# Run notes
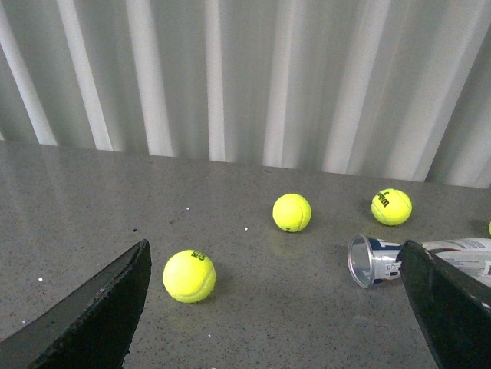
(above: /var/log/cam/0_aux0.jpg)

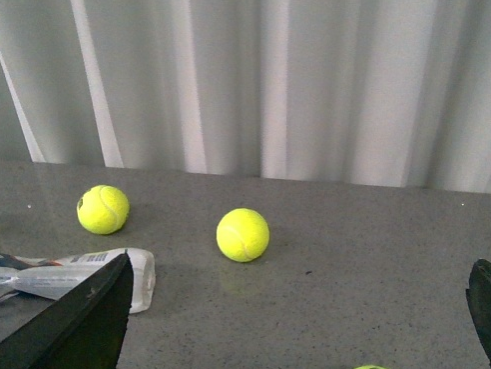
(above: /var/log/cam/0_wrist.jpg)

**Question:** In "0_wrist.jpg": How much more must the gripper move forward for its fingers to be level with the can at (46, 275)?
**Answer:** 22.0 centimeters

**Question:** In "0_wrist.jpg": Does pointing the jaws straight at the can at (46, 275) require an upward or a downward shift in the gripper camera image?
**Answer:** down

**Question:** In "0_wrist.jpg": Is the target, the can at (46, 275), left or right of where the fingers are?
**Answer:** left

